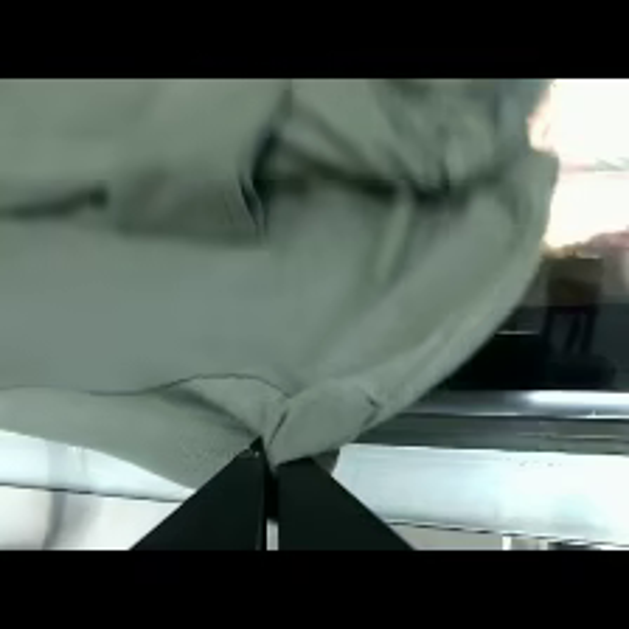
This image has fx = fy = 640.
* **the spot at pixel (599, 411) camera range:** 30.2 centimeters.
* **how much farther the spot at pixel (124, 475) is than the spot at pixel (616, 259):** 11.2 centimeters.
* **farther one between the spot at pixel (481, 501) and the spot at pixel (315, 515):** The spot at pixel (481, 501).
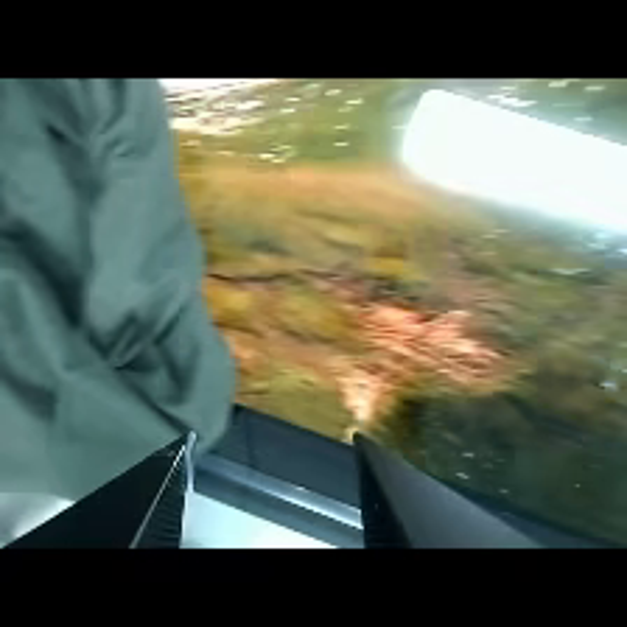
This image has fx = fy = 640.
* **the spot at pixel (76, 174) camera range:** 44.3 centimeters.
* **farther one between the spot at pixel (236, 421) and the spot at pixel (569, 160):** The spot at pixel (236, 421).
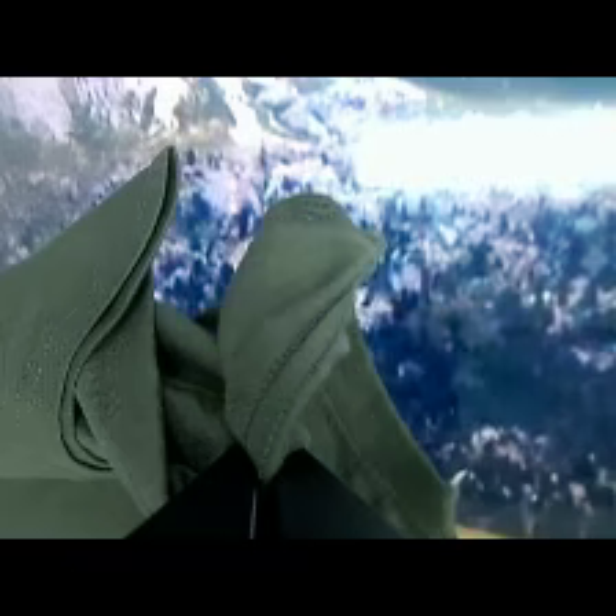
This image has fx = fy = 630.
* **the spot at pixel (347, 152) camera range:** 30.2 centimeters.
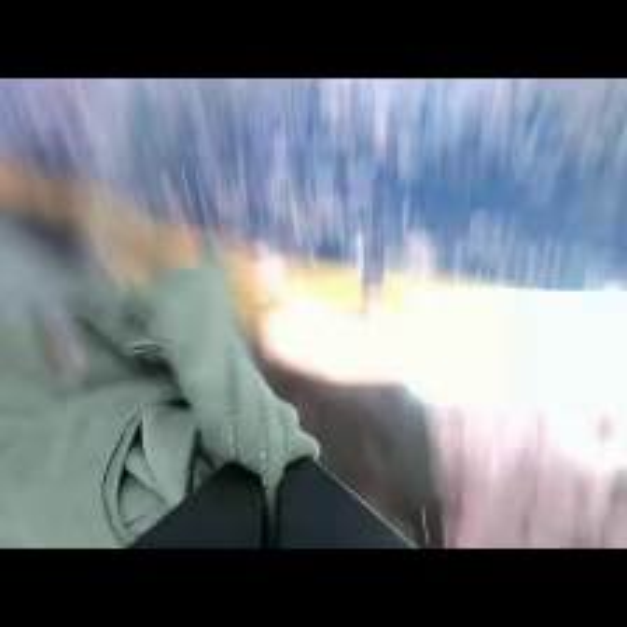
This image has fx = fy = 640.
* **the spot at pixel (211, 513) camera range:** 13.8 centimeters.
